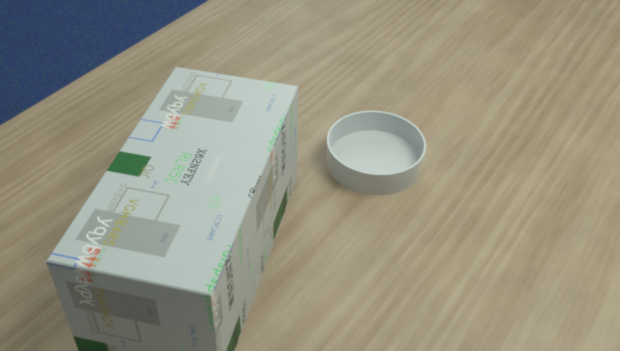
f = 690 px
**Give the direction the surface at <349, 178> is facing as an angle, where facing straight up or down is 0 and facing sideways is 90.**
87 degrees

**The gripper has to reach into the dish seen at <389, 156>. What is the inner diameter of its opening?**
77 mm

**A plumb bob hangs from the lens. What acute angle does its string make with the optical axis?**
47 degrees

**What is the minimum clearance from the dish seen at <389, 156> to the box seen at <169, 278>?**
28 mm

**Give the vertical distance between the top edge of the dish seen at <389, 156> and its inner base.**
19 mm

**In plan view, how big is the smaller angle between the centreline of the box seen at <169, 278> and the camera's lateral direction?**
77 degrees

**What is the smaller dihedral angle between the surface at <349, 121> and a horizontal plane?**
88 degrees

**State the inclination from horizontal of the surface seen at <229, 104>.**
0 degrees

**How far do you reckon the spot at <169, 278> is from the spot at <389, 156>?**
262 mm

